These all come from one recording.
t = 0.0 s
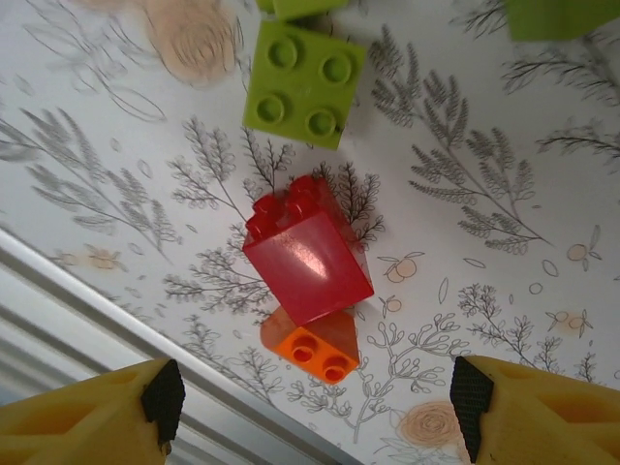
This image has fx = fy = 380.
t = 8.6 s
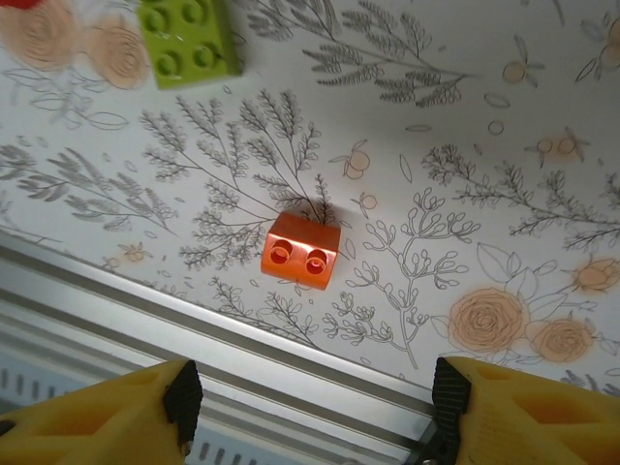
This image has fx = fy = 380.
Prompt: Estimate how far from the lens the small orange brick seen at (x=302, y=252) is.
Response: Roughly 16.3 centimeters.

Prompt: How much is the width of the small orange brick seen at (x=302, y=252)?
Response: Roughly 3.1 centimeters.

